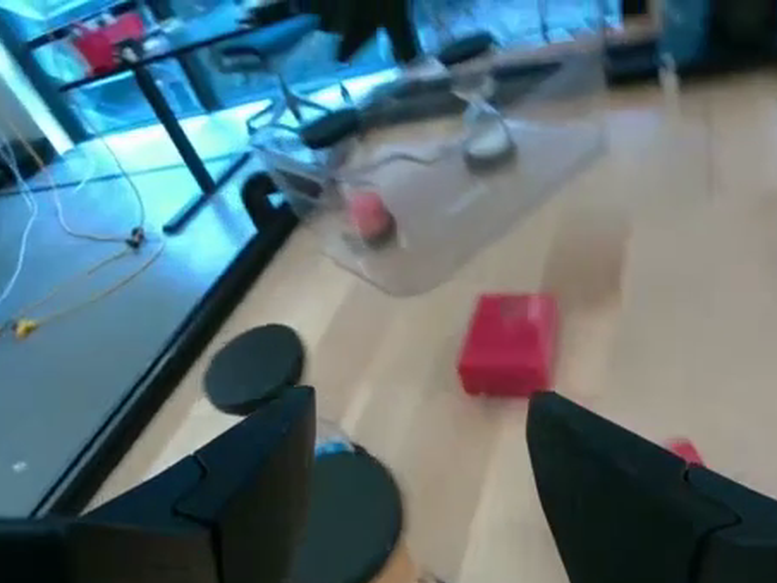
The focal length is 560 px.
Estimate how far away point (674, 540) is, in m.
0.062
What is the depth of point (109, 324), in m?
2.295
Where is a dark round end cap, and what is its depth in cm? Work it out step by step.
Position in the image: (256, 363)
Opposite edges: (209, 400), (298, 338)
Size in the image = sqrt((298 - 209)^2 + (400 - 338)^2) = 108 px
True size ≈ 4.4 cm
Depth = focal length * true size / size in the image = 560 * 4.4 / 108 = 22.8 cm
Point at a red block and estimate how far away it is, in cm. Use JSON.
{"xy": [506, 360], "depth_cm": 28.5}
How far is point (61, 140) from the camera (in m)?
4.478
